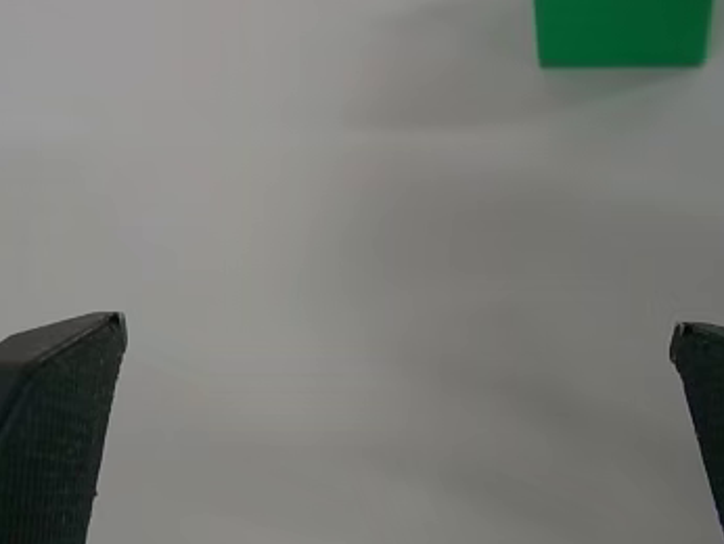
Measured from the camera, the farther of the surface at (419, 348) and the surface at (589, 82) is the surface at (589, 82).
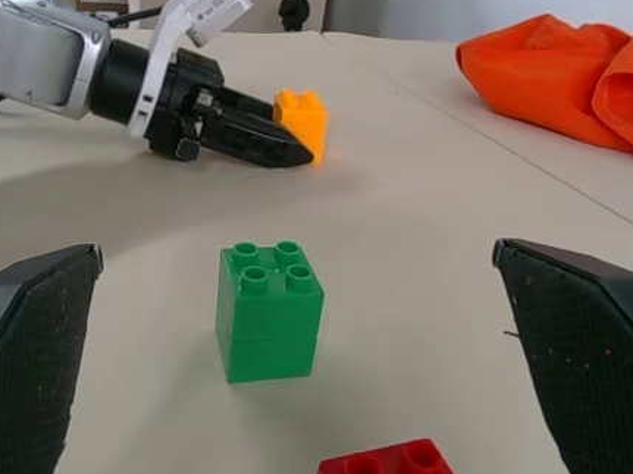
Measured from the camera, the farther of the surface at (146, 124) and the surface at (28, 449) is the surface at (146, 124).
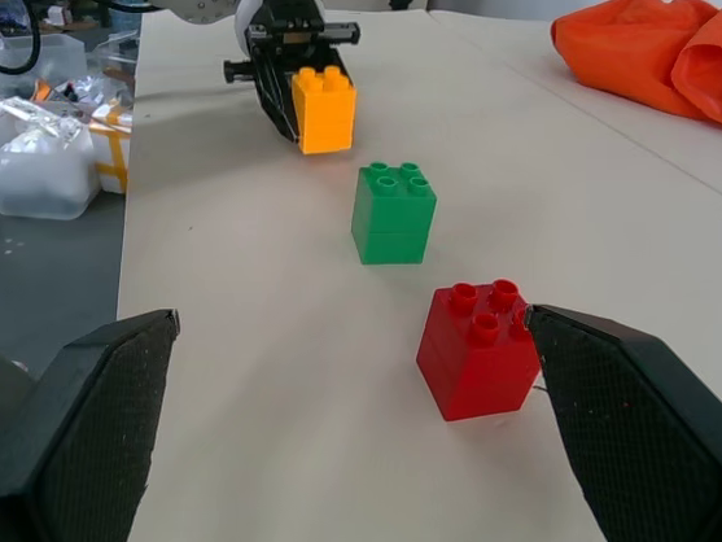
Measured from the camera, the farther of the surface at (652, 101) and the surface at (278, 483) is the surface at (652, 101).
